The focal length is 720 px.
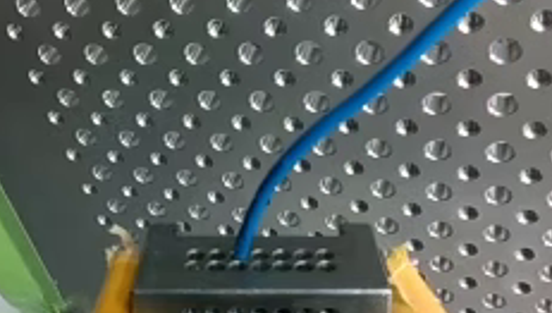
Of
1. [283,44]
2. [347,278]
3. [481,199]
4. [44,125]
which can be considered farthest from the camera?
[44,125]

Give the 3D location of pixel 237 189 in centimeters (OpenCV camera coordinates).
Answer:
(-1.6, 1.4, 29.4)

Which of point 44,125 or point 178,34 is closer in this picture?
point 178,34

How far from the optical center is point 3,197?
0.338 meters

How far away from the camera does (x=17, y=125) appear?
0.987ft

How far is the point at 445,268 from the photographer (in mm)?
297

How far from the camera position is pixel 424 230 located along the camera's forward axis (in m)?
0.283

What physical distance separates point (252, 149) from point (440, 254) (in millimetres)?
87

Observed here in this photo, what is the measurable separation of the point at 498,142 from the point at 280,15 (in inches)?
3.33

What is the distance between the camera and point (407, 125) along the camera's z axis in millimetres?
255

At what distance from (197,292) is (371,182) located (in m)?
0.171

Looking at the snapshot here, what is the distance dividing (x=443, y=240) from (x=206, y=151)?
0.099 metres

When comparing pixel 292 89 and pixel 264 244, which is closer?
pixel 264 244

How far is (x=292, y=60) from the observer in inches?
9.58

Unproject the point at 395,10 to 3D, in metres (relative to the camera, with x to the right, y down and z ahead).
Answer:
(0.036, -0.044, 0.222)

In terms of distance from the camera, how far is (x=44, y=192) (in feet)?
1.076

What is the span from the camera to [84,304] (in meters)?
0.388

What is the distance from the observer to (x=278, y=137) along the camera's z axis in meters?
0.268

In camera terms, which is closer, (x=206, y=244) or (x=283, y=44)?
(x=206, y=244)

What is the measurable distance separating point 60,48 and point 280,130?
0.087 meters

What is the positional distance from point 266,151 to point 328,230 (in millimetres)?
47

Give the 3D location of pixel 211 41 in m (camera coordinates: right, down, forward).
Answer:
(-0.022, -0.039, 0.247)

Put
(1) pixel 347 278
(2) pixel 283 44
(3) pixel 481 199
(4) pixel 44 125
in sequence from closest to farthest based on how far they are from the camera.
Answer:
(1) pixel 347 278 → (2) pixel 283 44 → (3) pixel 481 199 → (4) pixel 44 125
